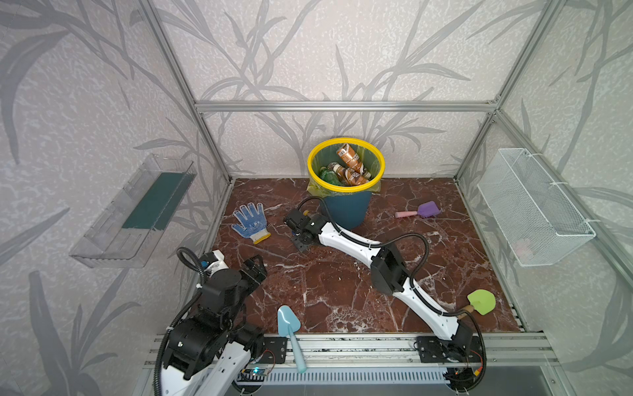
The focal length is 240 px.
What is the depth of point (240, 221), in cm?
106.2
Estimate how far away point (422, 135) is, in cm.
111.3
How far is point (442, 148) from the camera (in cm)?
116.8
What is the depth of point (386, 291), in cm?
64.2
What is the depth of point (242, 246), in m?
0.992
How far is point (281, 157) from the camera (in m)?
1.196
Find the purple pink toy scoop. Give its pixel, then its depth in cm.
(427, 209), 110.2 cm
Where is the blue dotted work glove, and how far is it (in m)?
(254, 226), 1.045 m
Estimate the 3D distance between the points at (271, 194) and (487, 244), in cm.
100.2
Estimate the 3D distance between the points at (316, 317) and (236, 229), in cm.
49.3
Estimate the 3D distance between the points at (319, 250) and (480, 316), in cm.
60.1
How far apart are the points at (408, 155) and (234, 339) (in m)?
1.029
